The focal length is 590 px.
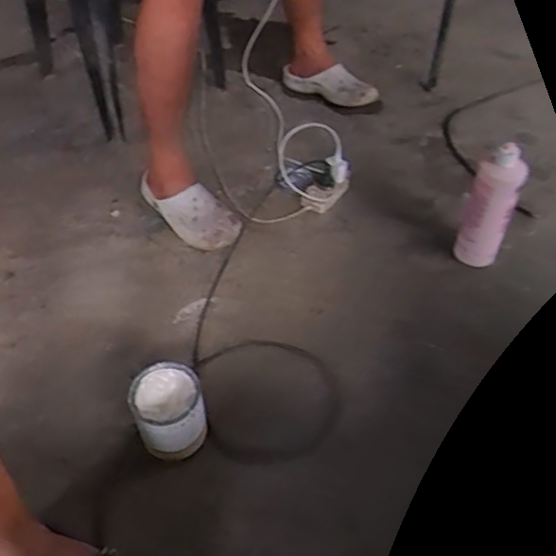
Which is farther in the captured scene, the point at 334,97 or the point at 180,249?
the point at 334,97

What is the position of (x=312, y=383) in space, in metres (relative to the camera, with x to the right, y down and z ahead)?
(0.058, 0.176, 0.982)

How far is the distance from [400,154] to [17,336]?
923 millimetres

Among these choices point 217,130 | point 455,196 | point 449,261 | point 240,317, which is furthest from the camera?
point 217,130

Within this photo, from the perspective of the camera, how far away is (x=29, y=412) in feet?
3.061

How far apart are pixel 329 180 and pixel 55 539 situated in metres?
0.861

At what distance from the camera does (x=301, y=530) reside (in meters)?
0.808

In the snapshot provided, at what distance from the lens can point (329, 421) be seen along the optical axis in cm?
93.2

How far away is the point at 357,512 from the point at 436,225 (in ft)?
2.127

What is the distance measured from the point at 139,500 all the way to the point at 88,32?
3.039 feet

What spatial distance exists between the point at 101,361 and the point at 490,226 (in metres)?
0.741

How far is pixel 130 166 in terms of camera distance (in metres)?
1.298

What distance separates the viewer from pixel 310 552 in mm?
788

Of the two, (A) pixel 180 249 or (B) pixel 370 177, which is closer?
(A) pixel 180 249

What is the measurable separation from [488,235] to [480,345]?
0.743 ft

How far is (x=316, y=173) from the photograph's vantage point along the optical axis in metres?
1.297

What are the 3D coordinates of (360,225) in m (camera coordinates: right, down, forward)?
(0.177, -0.112, 1.256)

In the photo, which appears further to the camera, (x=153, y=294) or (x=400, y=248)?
(x=400, y=248)

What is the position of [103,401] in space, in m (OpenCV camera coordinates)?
(-0.283, 0.200, 0.953)

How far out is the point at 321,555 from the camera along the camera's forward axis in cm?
78.5

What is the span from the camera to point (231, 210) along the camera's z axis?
1.205m

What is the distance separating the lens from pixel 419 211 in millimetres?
1280

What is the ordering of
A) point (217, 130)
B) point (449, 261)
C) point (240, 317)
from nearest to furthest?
point (240, 317), point (449, 261), point (217, 130)
